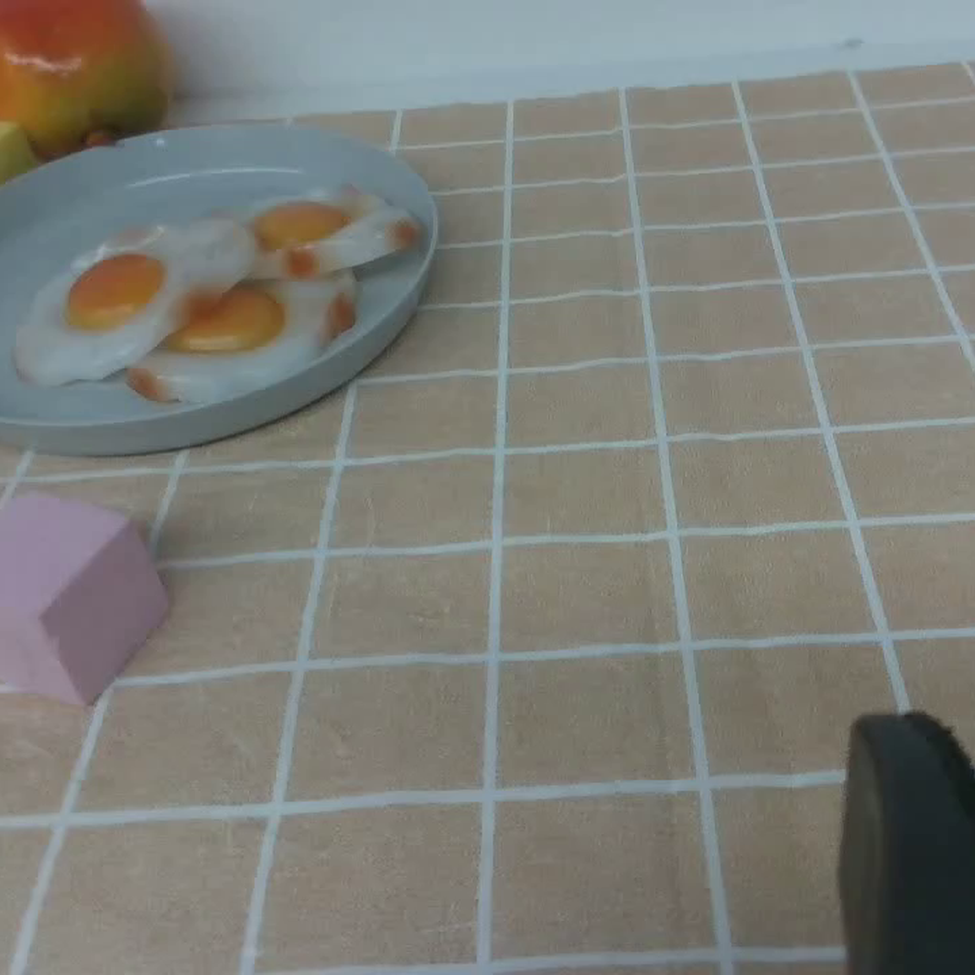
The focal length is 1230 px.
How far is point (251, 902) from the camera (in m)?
0.259
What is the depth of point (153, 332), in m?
0.398
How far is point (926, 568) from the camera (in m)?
0.313
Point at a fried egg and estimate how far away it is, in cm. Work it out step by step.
Location: (325, 232)
Edges: (259, 248), (407, 213)
Apparent size = √((407 - 259)² + (248 - 213)²) = 152 px
Physical size ≈ 5.3 cm
Distance = focal length × physical size / apparent size = 1230 × 5.3 / 152 = 42.9 cm
